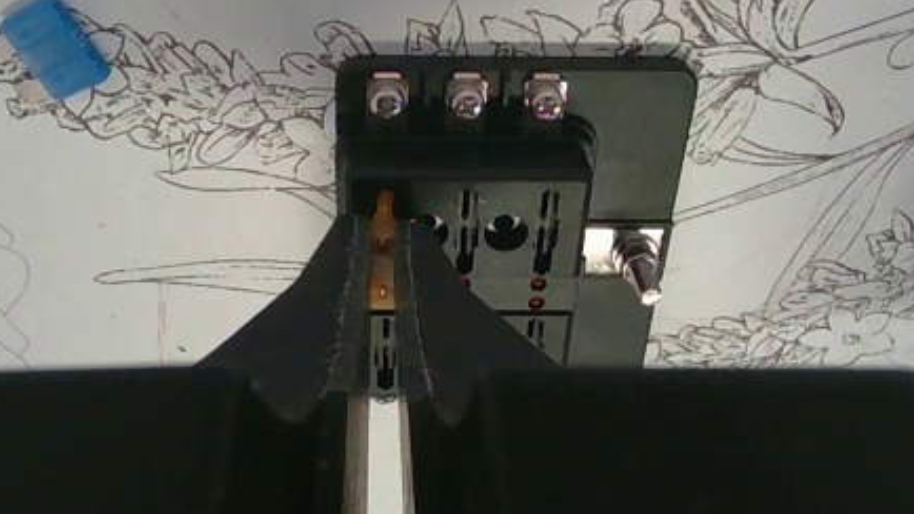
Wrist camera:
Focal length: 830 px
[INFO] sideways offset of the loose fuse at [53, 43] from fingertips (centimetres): left 5.9
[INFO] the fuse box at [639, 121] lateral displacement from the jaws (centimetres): right 5.5
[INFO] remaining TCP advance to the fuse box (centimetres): 2.5
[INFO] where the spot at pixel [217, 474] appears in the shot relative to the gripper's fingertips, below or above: below
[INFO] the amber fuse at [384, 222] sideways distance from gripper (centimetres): right 0.4
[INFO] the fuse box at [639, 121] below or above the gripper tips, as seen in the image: above
